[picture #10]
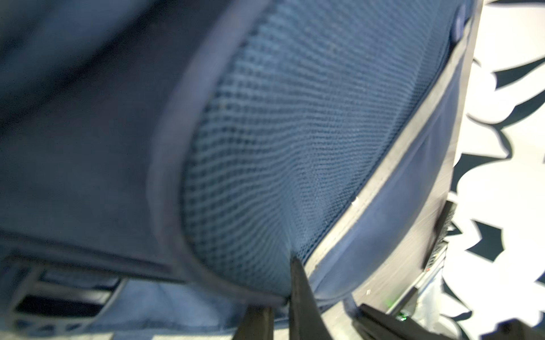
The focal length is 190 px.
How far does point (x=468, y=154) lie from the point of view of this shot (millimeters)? 513 mm
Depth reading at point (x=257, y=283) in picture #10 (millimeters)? 75 mm
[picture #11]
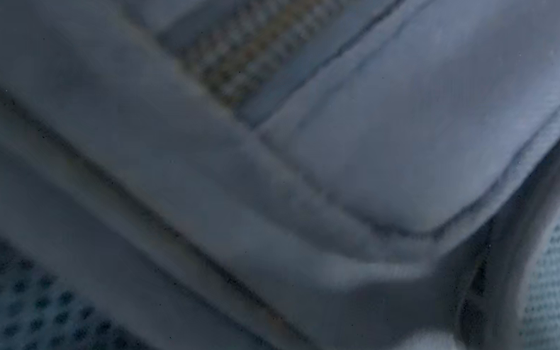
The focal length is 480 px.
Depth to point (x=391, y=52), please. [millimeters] 66 mm
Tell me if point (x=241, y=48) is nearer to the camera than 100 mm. yes
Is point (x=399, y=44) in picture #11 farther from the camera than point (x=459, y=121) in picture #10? no
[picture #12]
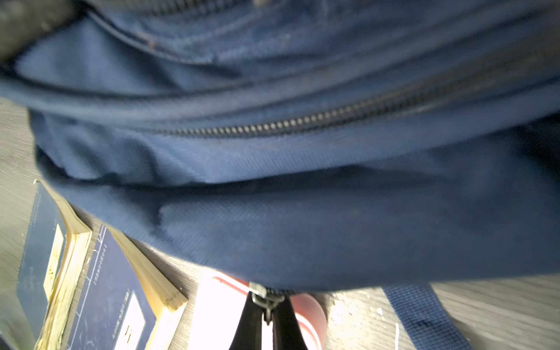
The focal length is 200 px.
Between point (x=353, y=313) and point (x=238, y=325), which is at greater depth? point (x=353, y=313)
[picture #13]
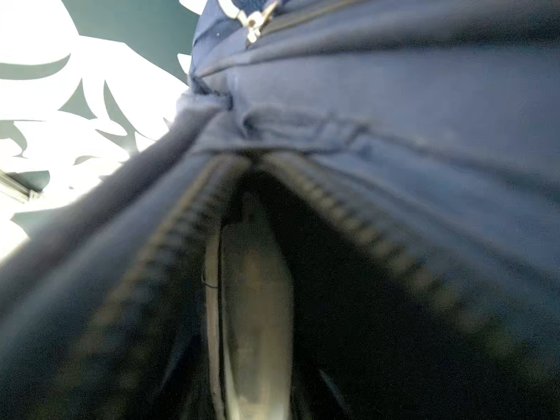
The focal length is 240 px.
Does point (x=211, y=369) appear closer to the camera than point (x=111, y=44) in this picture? yes
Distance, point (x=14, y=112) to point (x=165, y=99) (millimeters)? 229 mm
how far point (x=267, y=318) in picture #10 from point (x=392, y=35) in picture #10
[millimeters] 105 mm
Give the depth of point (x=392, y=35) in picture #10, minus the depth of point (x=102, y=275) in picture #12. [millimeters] -144 mm
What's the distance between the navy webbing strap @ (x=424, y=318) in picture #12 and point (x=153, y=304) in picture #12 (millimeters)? 197 mm
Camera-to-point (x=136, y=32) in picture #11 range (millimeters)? 60 mm
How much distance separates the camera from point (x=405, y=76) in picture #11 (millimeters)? 68 mm
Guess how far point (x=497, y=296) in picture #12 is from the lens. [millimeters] 99 mm
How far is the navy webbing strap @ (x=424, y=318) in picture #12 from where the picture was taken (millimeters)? 108 mm
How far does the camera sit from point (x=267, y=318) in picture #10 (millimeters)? 65 mm
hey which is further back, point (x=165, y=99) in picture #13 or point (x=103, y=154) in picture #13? point (x=103, y=154) in picture #13
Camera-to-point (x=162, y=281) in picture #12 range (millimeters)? 184 mm
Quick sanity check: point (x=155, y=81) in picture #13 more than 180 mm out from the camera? yes
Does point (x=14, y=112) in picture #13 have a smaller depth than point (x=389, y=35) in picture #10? no
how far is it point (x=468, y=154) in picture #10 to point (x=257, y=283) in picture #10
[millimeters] 688 mm
